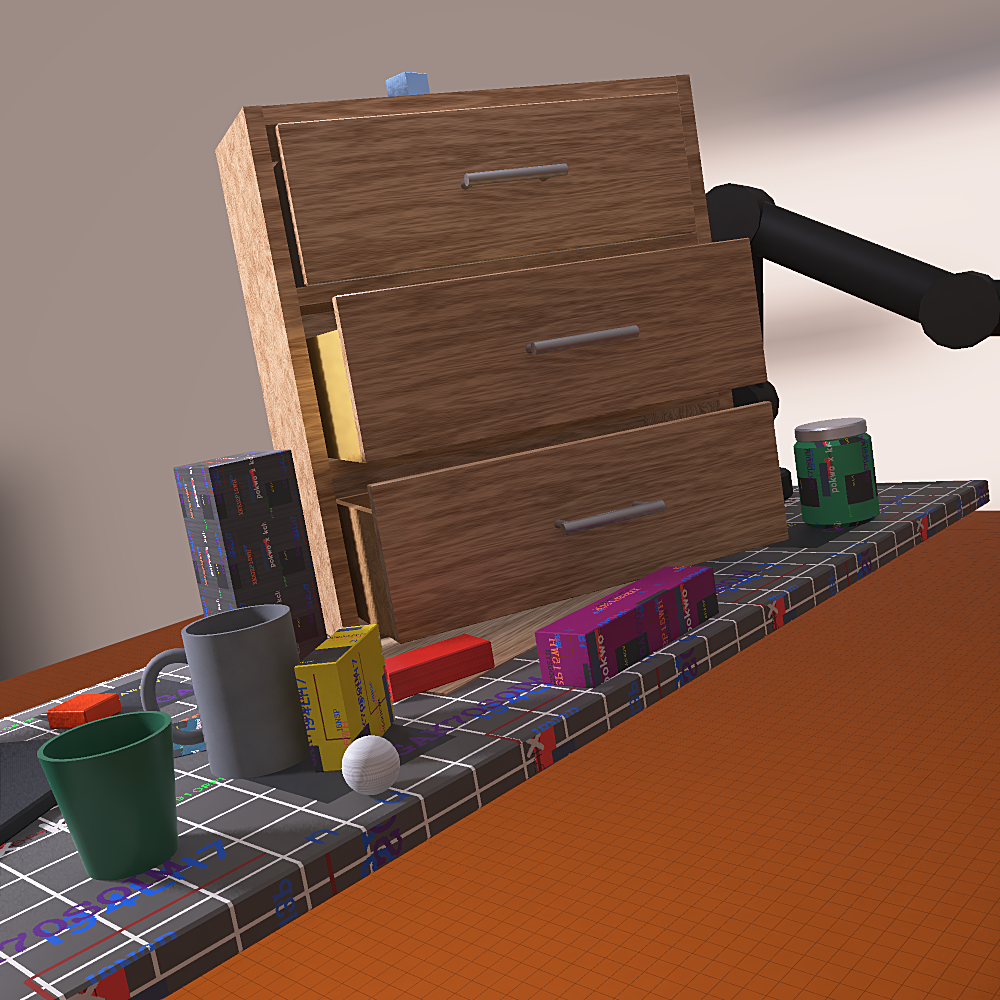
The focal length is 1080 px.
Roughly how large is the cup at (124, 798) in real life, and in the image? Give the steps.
True size ≈ 9.6 cm
Edge pixels: (98, 720), (148, 870)
Apparent size = sqrt((148 - 98)^2 + (870 - 720)^2) = 158 px
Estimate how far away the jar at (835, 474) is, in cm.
116.0
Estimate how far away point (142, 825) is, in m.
0.600
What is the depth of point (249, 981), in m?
2.166
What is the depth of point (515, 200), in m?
1.030
